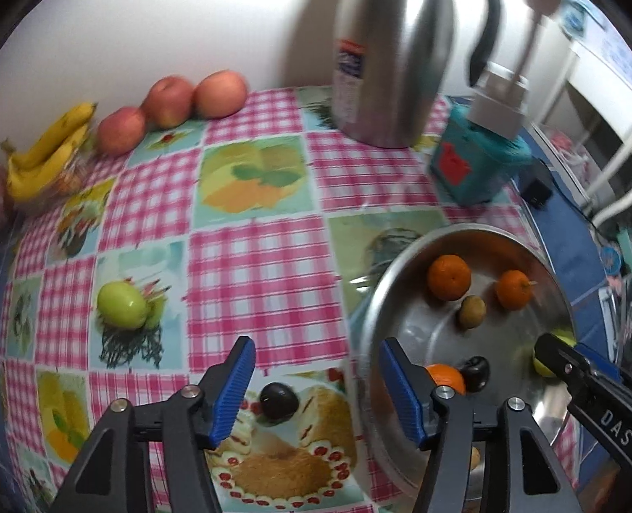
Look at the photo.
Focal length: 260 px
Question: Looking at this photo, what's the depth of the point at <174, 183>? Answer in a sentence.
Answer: It's 0.244 metres away.

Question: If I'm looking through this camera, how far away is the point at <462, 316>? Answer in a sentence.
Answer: The camera is 0.175 metres from the point at <462, 316>.

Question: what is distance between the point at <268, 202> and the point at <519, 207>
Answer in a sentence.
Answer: It's about 0.304 metres.

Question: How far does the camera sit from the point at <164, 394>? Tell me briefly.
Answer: Looks like 0.157 metres.

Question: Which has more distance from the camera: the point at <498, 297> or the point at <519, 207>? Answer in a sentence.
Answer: It's the point at <519, 207>.

